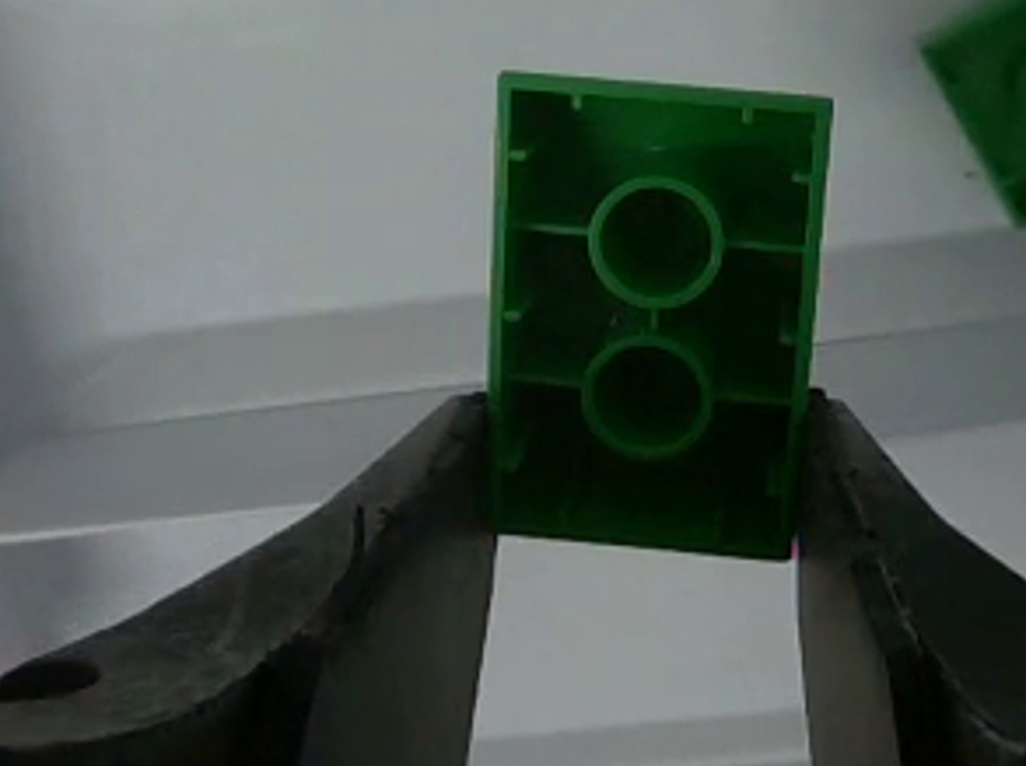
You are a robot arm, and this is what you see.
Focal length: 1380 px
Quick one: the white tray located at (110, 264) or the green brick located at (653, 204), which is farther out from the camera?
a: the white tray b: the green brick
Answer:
a
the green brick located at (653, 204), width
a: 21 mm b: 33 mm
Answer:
b
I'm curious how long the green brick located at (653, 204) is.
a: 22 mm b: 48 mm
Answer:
b
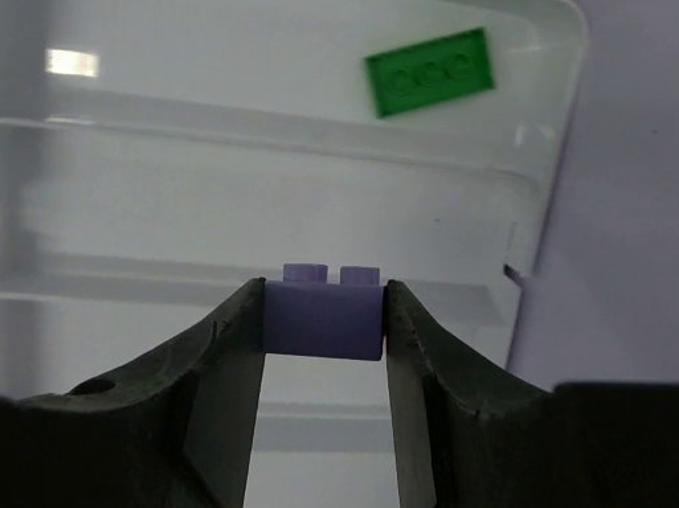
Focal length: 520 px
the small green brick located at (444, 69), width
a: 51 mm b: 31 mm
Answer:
b
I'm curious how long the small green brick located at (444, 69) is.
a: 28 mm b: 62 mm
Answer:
b
